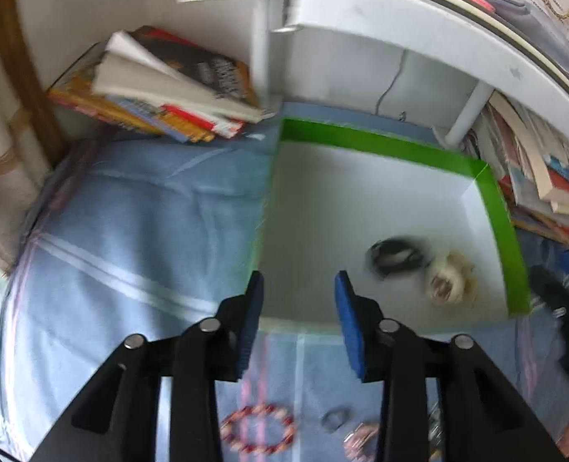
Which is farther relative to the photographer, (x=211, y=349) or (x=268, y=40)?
(x=268, y=40)

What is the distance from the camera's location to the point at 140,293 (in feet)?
0.71

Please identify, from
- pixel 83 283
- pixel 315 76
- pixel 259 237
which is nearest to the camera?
pixel 259 237

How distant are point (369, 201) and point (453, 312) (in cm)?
16.7

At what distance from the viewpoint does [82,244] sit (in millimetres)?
238

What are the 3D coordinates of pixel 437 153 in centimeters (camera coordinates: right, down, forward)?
(18.3, -9.1, 25.8)

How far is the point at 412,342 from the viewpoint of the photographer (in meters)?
0.07

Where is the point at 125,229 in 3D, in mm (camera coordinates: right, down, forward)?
(-180, 2, 249)

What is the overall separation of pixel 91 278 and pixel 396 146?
376mm

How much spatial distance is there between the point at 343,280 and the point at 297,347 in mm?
135

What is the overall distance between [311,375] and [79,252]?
28.7cm

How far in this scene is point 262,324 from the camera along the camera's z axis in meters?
0.15

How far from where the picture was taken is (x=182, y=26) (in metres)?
0.29

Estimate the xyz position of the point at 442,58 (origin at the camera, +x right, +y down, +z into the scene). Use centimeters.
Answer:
(7.5, -8.2, 8.4)

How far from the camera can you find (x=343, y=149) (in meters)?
0.28

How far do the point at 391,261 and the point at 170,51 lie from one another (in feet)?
1.26

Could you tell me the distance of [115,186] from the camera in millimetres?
277

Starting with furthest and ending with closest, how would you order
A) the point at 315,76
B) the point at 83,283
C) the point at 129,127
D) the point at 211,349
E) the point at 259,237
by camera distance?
1. the point at 315,76
2. the point at 129,127
3. the point at 83,283
4. the point at 259,237
5. the point at 211,349

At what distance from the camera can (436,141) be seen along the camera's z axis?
15.18 inches

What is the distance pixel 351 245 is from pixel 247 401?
18.6 cm

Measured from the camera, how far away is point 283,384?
196mm

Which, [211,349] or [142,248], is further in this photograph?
[142,248]
